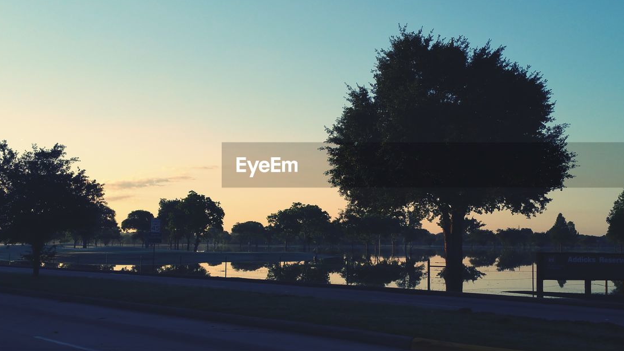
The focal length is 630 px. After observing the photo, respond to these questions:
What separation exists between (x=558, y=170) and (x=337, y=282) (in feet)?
45.7

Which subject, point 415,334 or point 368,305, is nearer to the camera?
point 415,334

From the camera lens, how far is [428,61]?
34.5m

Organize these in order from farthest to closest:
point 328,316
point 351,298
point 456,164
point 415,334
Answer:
1. point 456,164
2. point 351,298
3. point 328,316
4. point 415,334

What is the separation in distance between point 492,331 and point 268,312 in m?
6.50

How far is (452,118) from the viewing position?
32559mm

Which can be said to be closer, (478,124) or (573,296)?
(573,296)

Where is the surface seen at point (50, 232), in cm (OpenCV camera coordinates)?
(-1438, 314, 3529)

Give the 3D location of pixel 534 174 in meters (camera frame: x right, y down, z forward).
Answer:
(11.95, -0.05, 33.53)

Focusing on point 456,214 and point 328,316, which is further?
point 456,214

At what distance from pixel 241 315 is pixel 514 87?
73.9ft

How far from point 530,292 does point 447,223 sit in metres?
10.5

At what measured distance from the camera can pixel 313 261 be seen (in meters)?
71.6

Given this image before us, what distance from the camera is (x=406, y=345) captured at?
42.8ft

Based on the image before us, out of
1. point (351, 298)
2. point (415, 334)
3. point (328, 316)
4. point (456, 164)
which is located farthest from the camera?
point (456, 164)

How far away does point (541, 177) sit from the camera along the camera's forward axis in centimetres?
3392

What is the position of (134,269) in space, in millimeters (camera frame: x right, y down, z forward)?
(-13631, 7232, 49101)

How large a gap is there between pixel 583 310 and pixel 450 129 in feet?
41.7

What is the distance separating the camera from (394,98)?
1314 inches

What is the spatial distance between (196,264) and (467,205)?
35.9 m

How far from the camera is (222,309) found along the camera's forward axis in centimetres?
1852

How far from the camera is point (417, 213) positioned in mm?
38305

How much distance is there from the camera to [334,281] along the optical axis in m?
36.9
